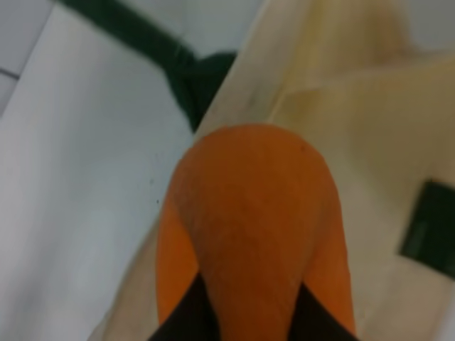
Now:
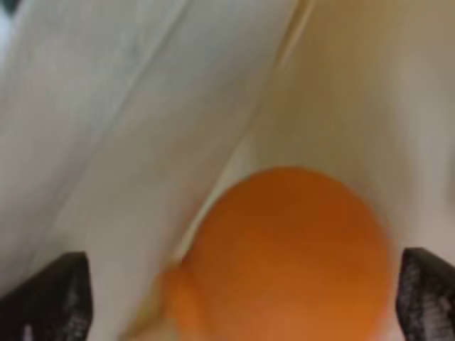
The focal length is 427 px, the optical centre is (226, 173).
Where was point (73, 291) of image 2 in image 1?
on the gripper
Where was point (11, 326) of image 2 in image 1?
on the gripper
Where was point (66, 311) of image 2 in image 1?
on the gripper
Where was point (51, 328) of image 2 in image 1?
on the gripper
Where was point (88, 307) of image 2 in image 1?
on the gripper
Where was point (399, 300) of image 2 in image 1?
on the gripper
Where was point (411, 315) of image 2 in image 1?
on the gripper
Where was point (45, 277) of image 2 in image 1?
on the gripper
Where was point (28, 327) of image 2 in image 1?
on the gripper
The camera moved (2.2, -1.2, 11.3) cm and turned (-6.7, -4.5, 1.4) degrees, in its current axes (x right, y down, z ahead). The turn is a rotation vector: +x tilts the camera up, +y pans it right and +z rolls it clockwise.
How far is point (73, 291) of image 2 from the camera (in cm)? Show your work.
In image 1: it moves with the camera, so can't triangulate
Depth by eye: about 10.6 cm
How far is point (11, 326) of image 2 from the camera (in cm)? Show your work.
In image 1: it moves with the camera, so can't triangulate
Depth by eye: about 8.1 cm
